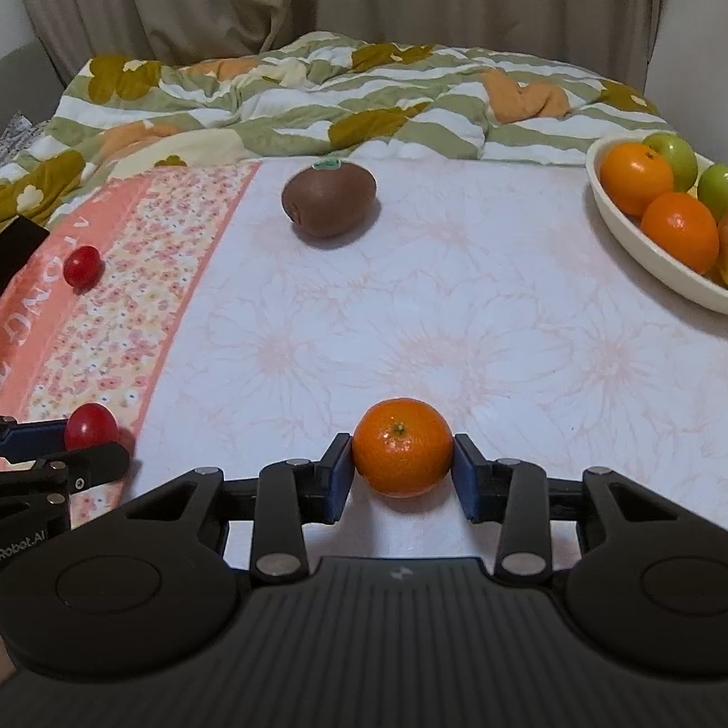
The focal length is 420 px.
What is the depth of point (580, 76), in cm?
90.3
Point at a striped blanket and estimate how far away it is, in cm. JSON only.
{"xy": [320, 94], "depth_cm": 79.8}
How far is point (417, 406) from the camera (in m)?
0.138
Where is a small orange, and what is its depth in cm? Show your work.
Location: (401, 441)
Edge pixels: (352, 447), (452, 447)
Apparent span = 452 - 352 = 100 px
True span ~ 3.2 cm
Distance from the camera = focal length * true span / apparent span = 420 * 3.2 / 100 = 13.4 cm
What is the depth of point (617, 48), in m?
1.013
